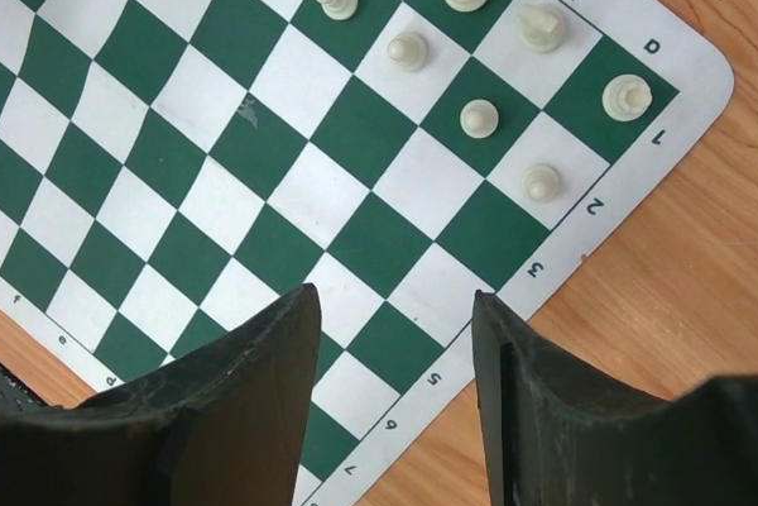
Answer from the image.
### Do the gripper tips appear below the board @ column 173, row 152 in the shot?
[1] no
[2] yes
2

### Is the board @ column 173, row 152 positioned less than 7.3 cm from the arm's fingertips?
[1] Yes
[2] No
2

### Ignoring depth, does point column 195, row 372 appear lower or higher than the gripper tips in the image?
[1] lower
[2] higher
1

